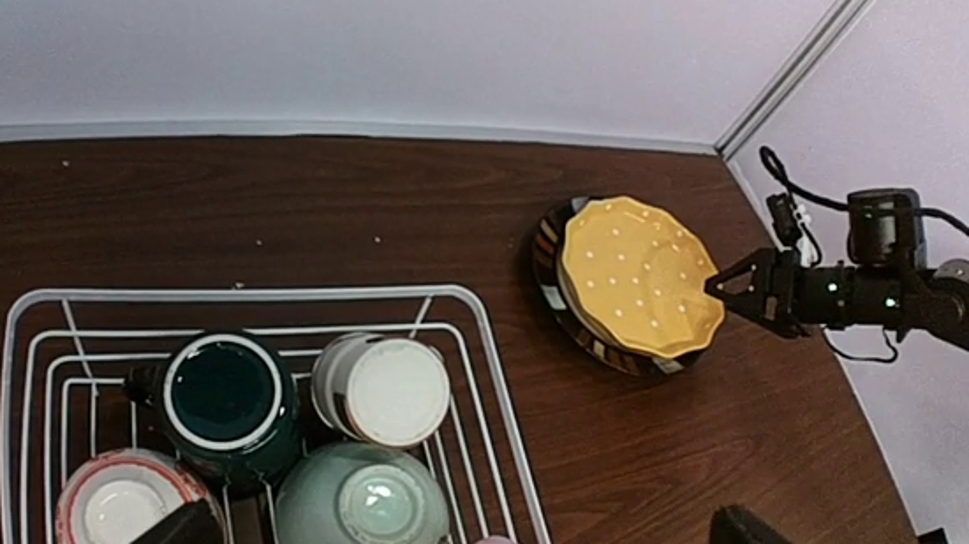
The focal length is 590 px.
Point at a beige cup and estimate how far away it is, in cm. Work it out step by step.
Position in the image: (381, 389)
Edges: (373, 443), (387, 338)
Apparent size = √((387 − 373)² + (443 − 338)²) = 106 px
Actual size ≈ 6.2 cm
Distance = focal length × actual size ÷ apparent size = 590 × 6.2 ÷ 106 = 34.5 cm
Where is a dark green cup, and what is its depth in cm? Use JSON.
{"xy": [224, 396], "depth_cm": 30.8}
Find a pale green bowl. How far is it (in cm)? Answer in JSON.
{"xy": [362, 507], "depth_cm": 32.0}
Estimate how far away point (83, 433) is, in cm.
35.1
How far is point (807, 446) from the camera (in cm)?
59.0
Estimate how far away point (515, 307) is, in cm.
56.1
